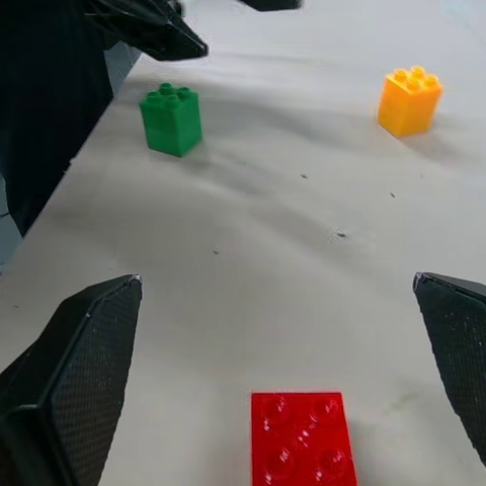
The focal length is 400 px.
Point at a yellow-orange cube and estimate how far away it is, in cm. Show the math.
Pixel: (411, 95)
Opposite edges: (396, 136), (419, 67)
Apparent size = √((419 − 396)² + (136 − 67)²) = 73 px
Real size ≈ 5.3 cm
Depth = focal length × real size ÷ apparent size = 400 × 5.3 ÷ 73 = 29.0 cm
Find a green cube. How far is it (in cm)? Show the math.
Pixel: (170, 108)
Opposite edges: (167, 83), (175, 155)
Apparent size = √((175 − 167)² + (155 − 83)²) = 72 px
Real size ≈ 5.2 cm
Depth = focal length × real size ÷ apparent size = 400 × 5.2 ÷ 72 = 28.9 cm
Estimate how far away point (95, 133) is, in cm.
31.6
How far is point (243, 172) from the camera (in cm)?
27.3
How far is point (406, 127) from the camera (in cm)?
30.1
